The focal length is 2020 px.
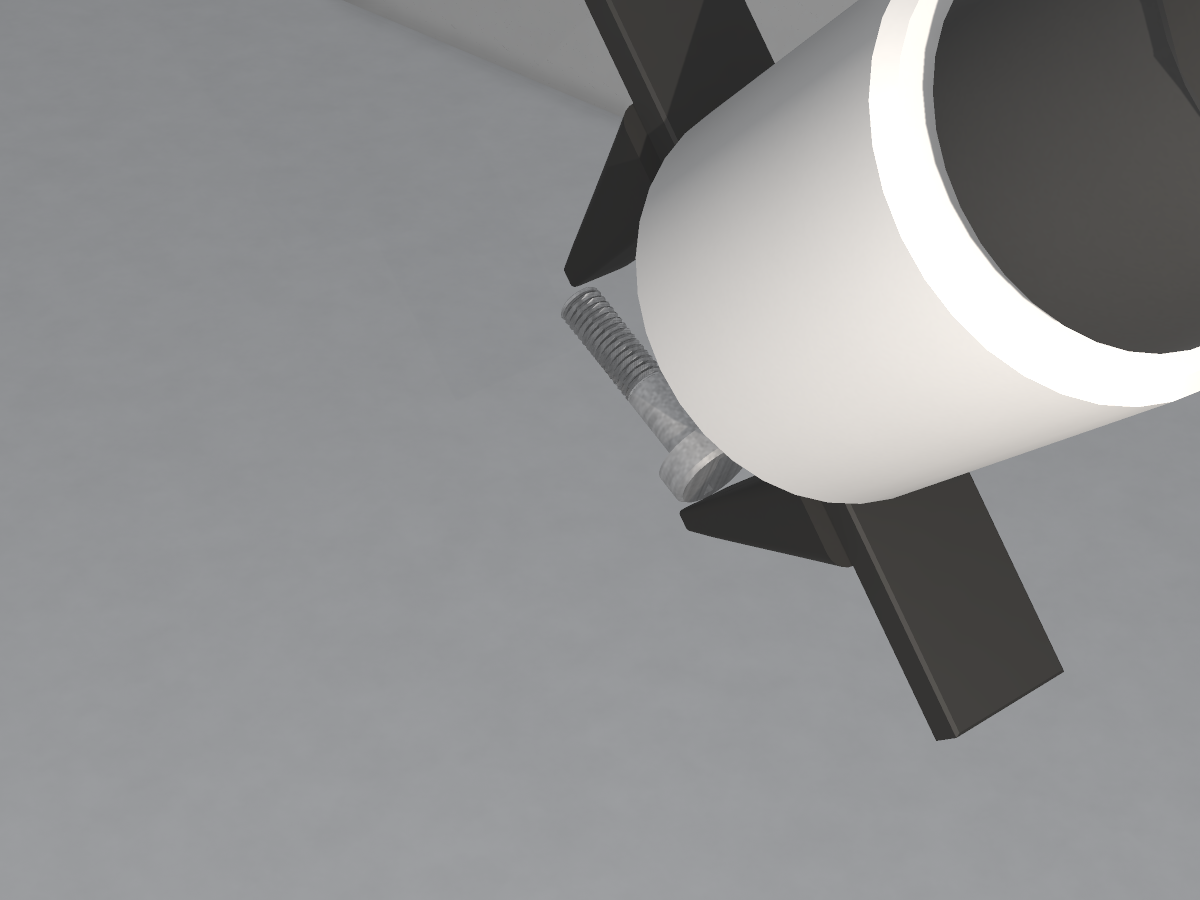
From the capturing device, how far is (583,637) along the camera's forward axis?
7.427 feet

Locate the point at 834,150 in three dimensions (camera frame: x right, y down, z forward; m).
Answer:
(0.027, -0.034, 0.230)

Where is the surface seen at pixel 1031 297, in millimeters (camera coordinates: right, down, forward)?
(47, -17, 220)

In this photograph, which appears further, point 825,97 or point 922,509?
point 922,509

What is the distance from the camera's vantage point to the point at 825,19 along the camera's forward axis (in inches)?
116.31

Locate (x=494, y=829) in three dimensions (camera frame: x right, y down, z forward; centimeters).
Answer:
(-10.5, 37.9, 202.2)

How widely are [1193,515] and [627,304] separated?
2.737ft

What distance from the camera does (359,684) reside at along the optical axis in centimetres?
219.4

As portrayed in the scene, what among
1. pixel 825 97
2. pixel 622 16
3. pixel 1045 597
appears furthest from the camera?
pixel 1045 597

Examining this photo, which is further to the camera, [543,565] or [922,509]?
[543,565]

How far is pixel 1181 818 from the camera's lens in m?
2.052

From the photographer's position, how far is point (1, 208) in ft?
9.990

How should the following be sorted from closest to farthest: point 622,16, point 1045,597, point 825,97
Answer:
1. point 825,97
2. point 622,16
3. point 1045,597

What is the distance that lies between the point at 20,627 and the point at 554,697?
60.7 cm

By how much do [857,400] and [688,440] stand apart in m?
0.082

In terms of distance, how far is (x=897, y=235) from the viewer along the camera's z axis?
22.2 centimetres

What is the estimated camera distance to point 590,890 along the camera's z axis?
1959 millimetres

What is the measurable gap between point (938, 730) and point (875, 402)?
6.4 cm

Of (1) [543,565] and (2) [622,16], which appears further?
(1) [543,565]

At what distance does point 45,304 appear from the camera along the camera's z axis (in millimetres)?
2823

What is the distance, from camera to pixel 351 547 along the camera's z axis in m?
2.389

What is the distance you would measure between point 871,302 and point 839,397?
2.0 centimetres

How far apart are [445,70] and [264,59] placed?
31.6 centimetres
